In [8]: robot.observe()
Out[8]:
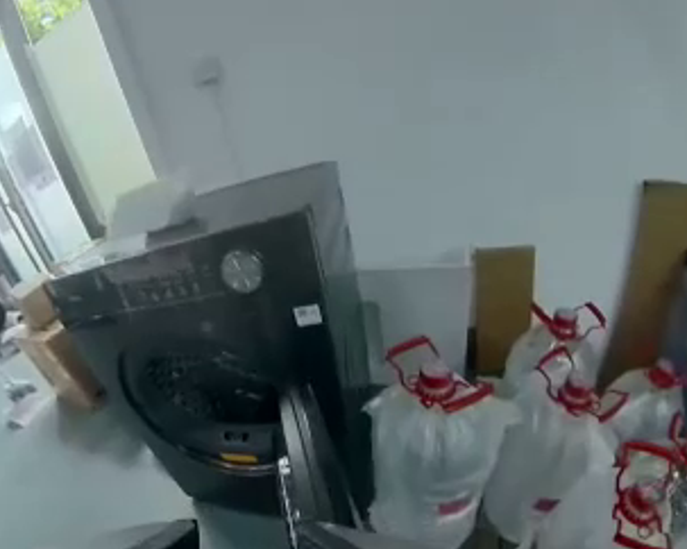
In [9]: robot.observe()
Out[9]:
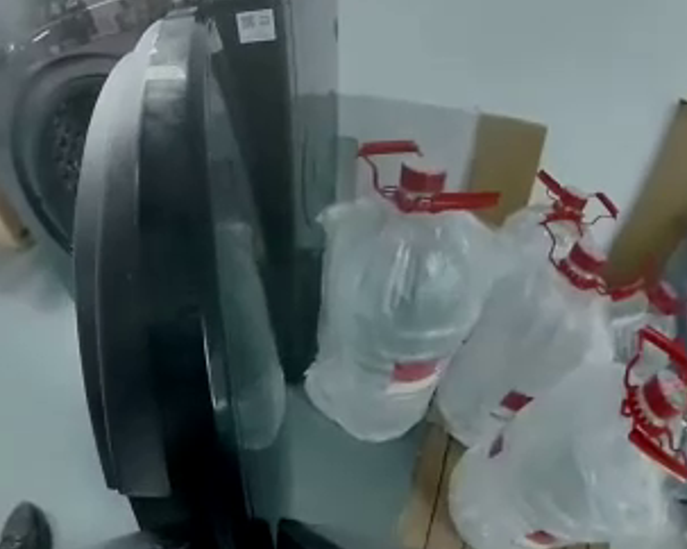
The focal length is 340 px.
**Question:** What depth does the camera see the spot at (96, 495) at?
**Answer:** about 511 mm

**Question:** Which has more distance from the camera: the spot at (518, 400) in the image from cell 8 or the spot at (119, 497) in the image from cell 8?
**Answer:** the spot at (119, 497) in the image from cell 8

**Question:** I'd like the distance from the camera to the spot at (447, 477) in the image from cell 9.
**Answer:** about 726 mm

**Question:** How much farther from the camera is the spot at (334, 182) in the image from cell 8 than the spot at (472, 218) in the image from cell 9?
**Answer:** 280 mm

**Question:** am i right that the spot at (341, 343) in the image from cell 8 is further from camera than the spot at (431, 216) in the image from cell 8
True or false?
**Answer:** false

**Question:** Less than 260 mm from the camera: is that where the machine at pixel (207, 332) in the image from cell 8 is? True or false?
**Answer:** false

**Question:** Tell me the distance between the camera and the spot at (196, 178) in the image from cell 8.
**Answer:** about 1295 mm

